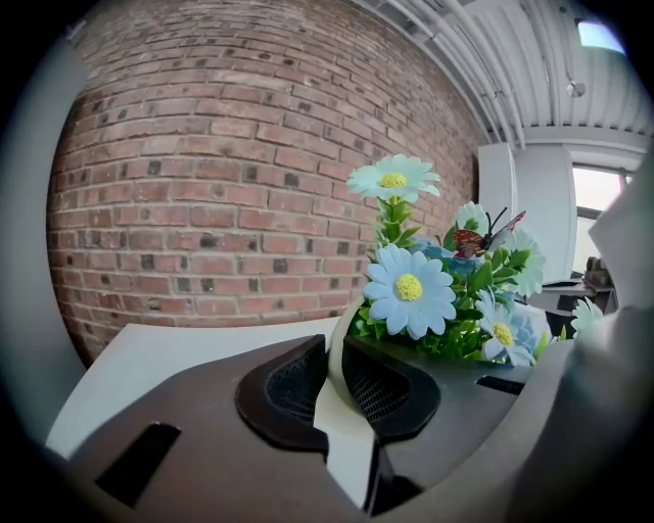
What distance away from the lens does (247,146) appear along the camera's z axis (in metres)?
0.31

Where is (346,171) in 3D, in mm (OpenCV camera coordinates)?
(53, -280, 438)

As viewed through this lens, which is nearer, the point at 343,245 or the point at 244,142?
the point at 244,142

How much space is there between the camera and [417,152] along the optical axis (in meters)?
0.56

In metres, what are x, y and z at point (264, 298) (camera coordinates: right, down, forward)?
(-0.187, 0.106, 0.415)

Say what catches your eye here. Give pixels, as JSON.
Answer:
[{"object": "flowers", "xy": [440, 295]}]

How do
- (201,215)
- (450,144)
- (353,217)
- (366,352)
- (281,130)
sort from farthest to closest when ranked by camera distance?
1. (450,144)
2. (353,217)
3. (281,130)
4. (201,215)
5. (366,352)

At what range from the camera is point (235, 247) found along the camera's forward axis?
0.35 meters

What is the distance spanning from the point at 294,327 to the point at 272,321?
0.07 m

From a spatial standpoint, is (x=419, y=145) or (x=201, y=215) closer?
(x=201, y=215)

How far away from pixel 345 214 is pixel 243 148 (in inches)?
13.31

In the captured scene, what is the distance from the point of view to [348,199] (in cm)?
46.4

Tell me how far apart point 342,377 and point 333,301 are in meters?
0.43

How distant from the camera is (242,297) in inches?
15.21

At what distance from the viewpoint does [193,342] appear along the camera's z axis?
10.72 inches

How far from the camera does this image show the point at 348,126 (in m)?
0.40

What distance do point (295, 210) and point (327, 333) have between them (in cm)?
35.4

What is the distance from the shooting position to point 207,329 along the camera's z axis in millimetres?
330
